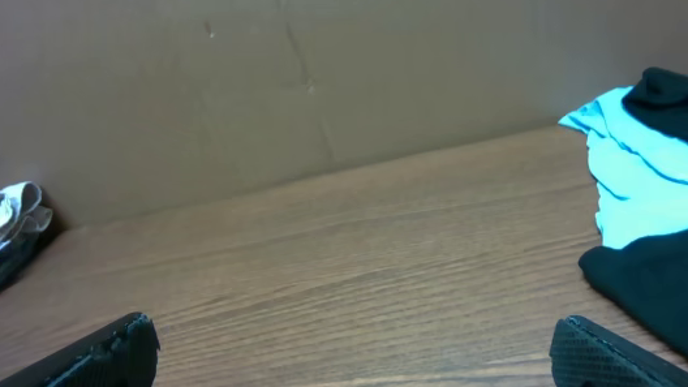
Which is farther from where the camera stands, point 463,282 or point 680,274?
point 463,282

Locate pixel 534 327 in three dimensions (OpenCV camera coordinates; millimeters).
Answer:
(138, 97, 304)

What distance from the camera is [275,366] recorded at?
1.122 ft

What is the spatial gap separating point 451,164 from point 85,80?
523 mm

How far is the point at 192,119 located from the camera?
617mm

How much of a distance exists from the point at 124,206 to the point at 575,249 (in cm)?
66.3

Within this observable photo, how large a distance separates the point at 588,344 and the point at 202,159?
2.079 ft

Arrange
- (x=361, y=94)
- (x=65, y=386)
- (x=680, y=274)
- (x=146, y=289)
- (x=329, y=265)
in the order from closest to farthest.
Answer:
(x=65, y=386) < (x=680, y=274) < (x=329, y=265) < (x=146, y=289) < (x=361, y=94)

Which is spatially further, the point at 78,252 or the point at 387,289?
the point at 78,252

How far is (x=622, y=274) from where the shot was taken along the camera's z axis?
1.001ft

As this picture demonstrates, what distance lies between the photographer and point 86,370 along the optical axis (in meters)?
0.07

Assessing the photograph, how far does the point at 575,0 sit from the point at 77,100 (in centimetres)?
69.1

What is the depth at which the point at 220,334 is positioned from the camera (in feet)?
1.29

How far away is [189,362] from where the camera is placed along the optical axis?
372 millimetres

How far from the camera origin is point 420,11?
0.53m

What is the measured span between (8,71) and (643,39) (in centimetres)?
86.3

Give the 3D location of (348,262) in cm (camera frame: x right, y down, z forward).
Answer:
(0.5, 7.1, 43.7)

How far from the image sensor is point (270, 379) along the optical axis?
33.1 cm

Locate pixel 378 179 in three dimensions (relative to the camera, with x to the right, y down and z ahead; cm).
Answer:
(4.9, -2.0, 58.9)

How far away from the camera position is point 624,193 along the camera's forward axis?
39.9cm

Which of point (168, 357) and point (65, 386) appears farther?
point (168, 357)

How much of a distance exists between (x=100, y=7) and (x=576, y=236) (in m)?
0.61

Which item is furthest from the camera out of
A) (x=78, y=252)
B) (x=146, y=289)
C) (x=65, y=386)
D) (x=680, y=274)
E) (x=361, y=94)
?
(x=78, y=252)
